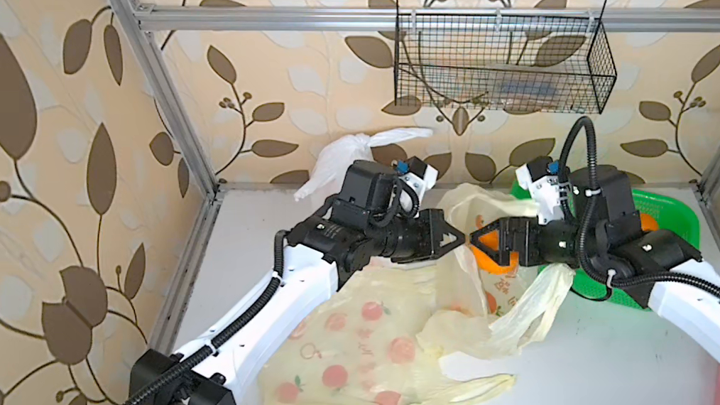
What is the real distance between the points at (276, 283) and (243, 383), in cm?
10.4
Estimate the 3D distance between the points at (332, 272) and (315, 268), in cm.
2.4
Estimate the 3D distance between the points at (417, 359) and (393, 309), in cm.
11.2
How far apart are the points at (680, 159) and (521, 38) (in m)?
0.517
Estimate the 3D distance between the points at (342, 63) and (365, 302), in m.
0.468
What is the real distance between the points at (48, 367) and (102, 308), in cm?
15.5
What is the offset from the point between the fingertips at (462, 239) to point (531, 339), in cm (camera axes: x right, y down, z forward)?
9.1, 14.0, -6.8
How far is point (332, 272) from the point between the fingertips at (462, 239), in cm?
27.1
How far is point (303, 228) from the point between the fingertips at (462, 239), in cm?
27.4
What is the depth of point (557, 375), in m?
0.917
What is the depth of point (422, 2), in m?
0.924
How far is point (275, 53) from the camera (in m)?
1.006
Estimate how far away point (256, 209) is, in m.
1.215
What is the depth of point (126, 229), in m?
0.958
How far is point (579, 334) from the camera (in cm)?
98.6
